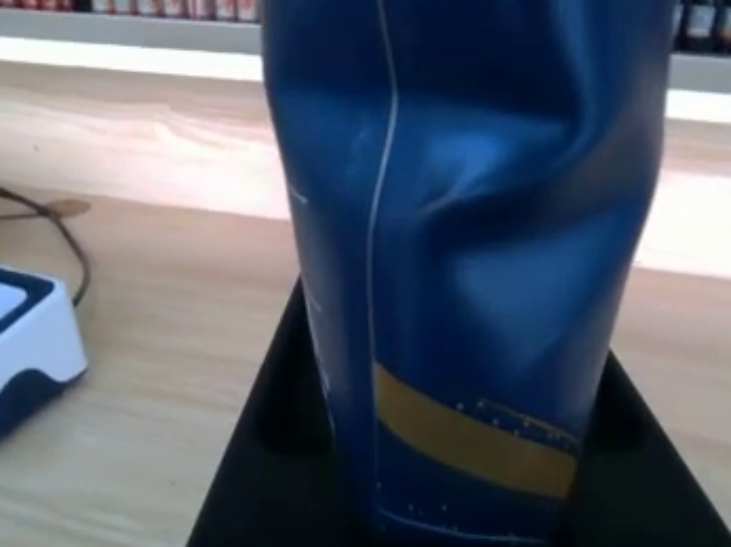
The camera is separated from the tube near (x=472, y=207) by 5.4 cm.
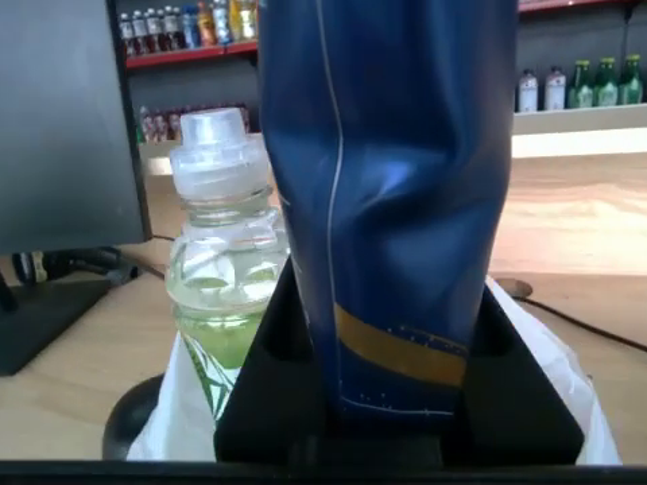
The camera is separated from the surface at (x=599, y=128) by 37.1 cm.
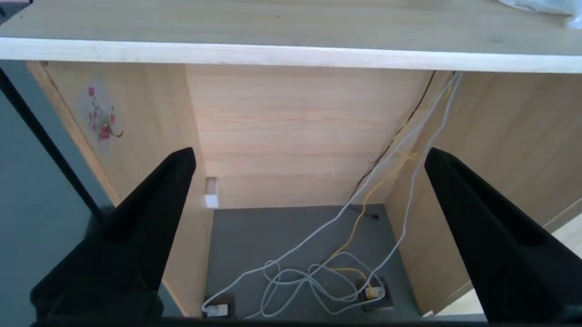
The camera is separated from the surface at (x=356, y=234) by 128.4 cm.
